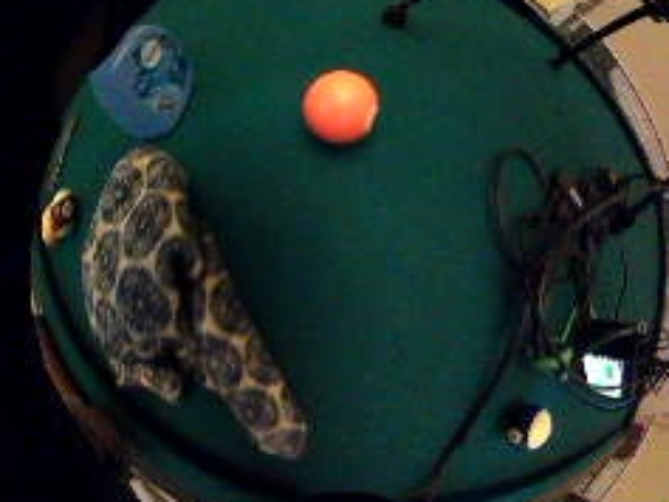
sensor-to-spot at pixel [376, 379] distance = 6.5 inches
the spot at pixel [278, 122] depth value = 6.9 inches
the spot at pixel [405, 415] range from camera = 6.5 inches
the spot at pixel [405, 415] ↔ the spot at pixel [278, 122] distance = 11.8 inches
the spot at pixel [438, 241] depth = 6.7 inches
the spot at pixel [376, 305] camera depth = 6.6 inches
